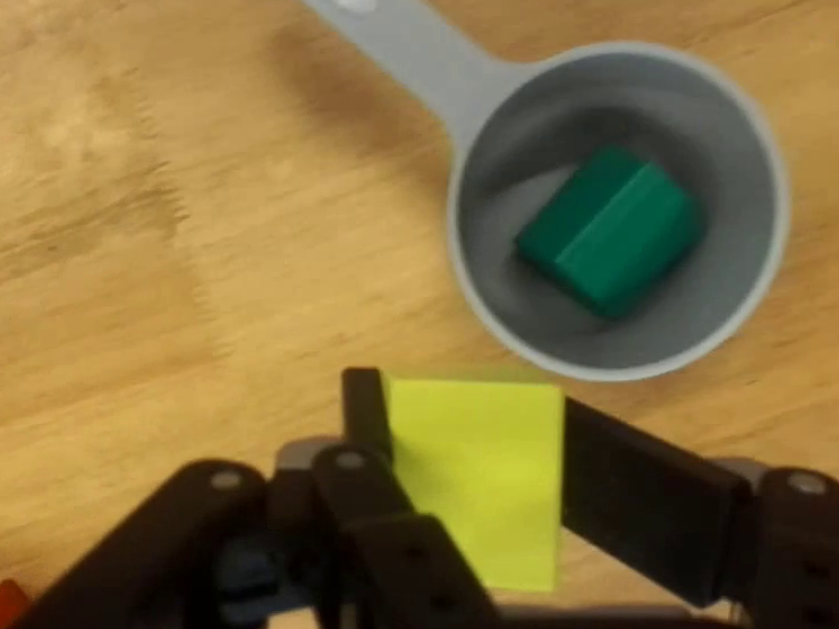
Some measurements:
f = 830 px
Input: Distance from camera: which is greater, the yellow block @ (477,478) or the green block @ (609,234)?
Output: green block
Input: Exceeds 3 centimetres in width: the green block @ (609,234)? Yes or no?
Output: yes
